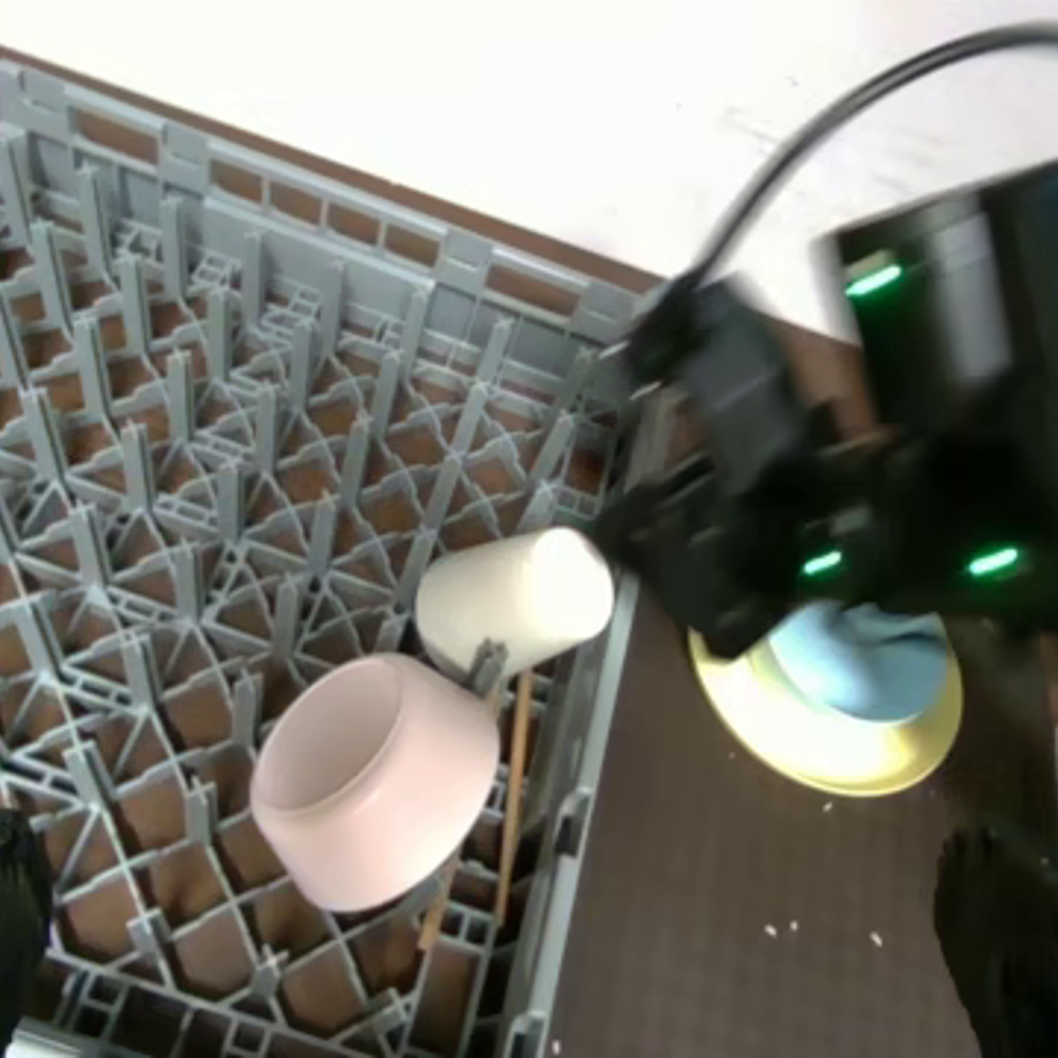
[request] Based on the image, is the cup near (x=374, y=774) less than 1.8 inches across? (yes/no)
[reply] no
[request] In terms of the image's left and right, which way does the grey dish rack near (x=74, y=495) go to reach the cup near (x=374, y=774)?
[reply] right
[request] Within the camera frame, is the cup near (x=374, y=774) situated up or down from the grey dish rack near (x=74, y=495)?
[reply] down
